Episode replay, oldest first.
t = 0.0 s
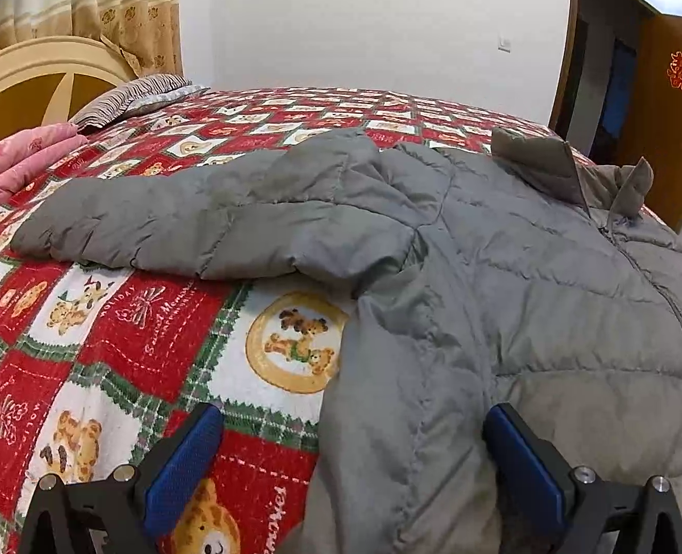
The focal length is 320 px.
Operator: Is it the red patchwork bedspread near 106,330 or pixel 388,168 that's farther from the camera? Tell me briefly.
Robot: Pixel 388,168 is the farther one.
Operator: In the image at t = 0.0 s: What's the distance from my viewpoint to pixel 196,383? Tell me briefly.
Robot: The depth is 11.5 cm.
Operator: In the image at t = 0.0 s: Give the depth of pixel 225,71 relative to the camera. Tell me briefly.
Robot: It's 185.6 cm away.
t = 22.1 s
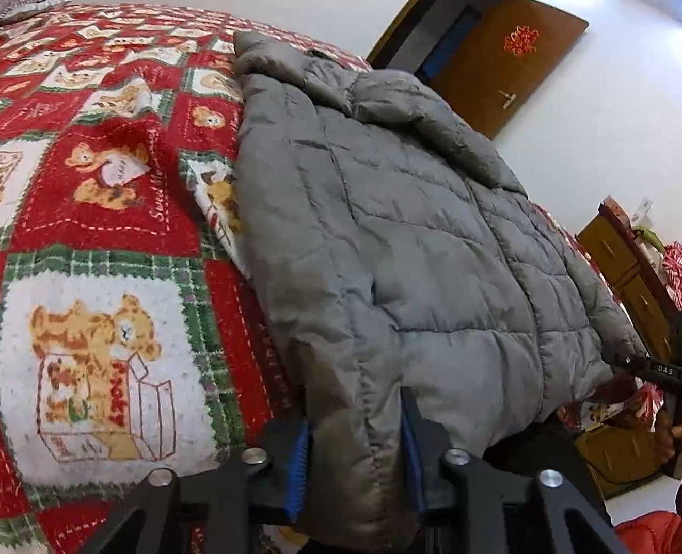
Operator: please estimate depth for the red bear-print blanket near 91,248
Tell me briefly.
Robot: About 8.8 cm from the camera.
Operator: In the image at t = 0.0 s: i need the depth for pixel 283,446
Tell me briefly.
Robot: 9.9 cm, roughly.
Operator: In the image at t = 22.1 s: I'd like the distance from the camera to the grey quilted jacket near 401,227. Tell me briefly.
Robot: It's about 18.3 cm away.
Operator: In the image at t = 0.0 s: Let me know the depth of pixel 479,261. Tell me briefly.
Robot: I'd estimate 16.0 cm.
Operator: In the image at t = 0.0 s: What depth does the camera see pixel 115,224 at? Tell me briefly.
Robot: The depth is 19.1 cm.
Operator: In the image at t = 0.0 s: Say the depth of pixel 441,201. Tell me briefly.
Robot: Roughly 21.0 cm.
